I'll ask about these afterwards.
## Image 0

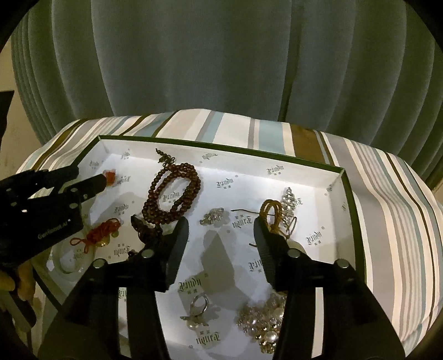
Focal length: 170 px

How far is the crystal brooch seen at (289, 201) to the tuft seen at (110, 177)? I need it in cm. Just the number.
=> 21.1
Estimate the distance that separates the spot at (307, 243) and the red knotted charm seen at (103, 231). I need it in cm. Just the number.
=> 19.6
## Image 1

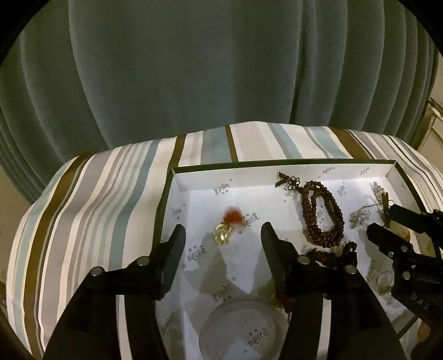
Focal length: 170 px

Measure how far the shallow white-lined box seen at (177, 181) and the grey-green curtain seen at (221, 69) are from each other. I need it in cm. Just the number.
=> 37.1
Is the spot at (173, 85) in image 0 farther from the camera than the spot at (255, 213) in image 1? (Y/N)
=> Y
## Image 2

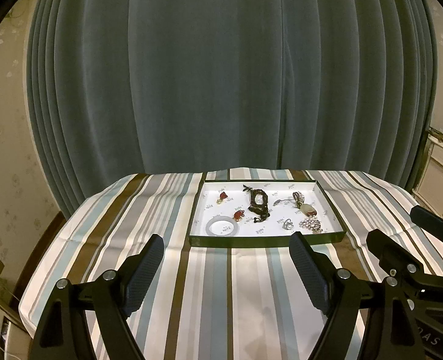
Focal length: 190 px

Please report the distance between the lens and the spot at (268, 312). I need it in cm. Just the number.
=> 22.9
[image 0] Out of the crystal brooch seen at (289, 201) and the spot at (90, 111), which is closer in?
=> crystal brooch seen at (289, 201)
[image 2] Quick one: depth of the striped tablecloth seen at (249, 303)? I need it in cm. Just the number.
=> 24.6
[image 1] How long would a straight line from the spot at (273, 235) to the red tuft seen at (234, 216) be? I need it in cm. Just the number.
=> 6.8
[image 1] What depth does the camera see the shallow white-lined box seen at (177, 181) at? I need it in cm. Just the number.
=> 17.1
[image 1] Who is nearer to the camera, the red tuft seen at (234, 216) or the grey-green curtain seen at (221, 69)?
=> red tuft
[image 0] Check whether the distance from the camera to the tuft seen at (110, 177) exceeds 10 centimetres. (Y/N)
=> Y
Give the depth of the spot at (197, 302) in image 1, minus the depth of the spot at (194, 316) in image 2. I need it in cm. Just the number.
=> -11.8
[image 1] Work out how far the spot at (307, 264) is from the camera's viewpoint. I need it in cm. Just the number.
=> 7.0
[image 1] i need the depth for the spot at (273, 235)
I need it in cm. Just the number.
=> 9.9
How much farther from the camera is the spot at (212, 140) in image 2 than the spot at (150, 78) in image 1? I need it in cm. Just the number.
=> 45.7
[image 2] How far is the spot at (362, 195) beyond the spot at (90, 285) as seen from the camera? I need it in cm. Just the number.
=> 40.0
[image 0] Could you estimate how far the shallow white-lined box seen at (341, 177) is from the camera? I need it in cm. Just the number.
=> 15.0
